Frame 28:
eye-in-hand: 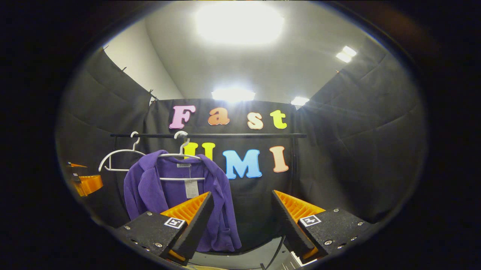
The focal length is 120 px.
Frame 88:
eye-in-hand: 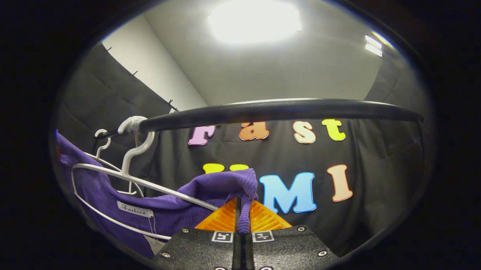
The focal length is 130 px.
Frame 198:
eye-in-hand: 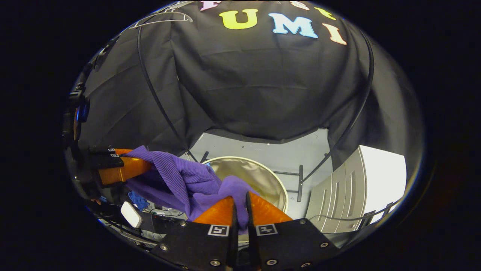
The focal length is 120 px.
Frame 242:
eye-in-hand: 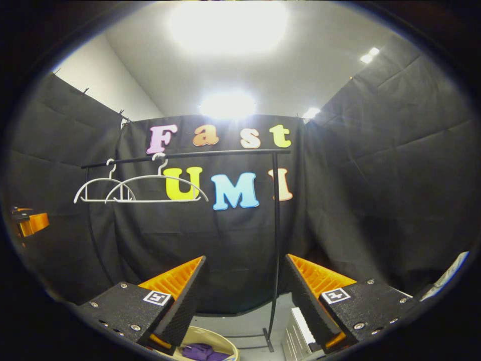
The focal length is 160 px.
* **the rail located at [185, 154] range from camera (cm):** 52.5
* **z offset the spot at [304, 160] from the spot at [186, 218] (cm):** 17.9
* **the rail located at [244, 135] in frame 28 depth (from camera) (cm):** 41.0
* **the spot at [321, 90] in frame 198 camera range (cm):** 70.2
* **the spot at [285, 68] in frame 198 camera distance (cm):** 65.4
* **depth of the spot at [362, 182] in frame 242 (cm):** 59.9
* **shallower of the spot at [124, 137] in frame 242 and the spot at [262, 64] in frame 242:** spot at [124, 137] in frame 242
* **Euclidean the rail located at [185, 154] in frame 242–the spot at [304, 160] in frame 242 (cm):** 102.5
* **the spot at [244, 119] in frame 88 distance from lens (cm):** 9.1
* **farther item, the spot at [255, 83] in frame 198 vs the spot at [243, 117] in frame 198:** spot at [243, 117] in frame 198
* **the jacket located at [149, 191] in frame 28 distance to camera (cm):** 22.3
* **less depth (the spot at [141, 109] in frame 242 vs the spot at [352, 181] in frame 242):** spot at [352, 181] in frame 242
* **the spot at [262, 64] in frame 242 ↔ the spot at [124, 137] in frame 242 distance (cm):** 231.2
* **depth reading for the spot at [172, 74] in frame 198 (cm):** 75.3
